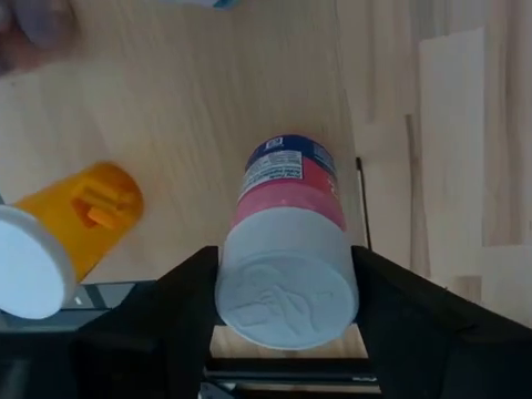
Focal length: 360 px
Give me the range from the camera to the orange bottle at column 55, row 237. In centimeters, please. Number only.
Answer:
12.9
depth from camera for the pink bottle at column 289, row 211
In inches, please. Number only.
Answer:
4.0
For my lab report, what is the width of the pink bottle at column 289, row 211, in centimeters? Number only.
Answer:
3.5
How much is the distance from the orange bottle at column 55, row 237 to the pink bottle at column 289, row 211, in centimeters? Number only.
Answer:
8.7
